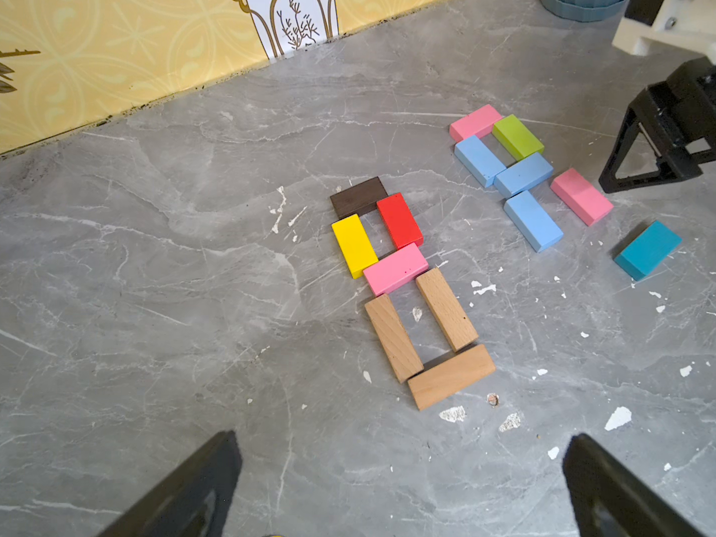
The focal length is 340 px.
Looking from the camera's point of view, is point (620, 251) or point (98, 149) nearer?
point (620, 251)

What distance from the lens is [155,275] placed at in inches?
15.17

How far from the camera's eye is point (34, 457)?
0.326 meters

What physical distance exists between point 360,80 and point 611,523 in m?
0.504

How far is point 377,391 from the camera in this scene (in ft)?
0.984

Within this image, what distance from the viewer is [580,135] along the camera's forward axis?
1.244ft

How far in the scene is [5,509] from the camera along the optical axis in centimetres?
31.3

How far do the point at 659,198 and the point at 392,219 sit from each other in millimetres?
293

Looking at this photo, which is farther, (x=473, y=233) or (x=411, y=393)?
(x=473, y=233)

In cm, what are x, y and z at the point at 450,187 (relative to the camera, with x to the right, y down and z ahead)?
(10.8, -8.8, 37.6)

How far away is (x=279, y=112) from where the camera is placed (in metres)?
0.463

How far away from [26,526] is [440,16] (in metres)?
0.715

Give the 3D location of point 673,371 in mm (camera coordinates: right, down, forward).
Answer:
(275, 84, 264)

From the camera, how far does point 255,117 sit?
0.467 metres

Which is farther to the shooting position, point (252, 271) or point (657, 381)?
point (252, 271)

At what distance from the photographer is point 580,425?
26.1 centimetres

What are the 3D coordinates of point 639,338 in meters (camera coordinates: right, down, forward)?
(0.257, 0.060, 0.279)

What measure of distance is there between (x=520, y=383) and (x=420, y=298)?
4.48 inches

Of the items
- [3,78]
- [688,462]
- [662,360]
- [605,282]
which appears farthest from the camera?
[3,78]

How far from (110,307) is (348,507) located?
301mm

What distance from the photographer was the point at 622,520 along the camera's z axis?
6.8 centimetres

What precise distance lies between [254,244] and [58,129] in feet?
1.199

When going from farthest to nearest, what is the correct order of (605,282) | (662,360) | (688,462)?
(605,282), (662,360), (688,462)
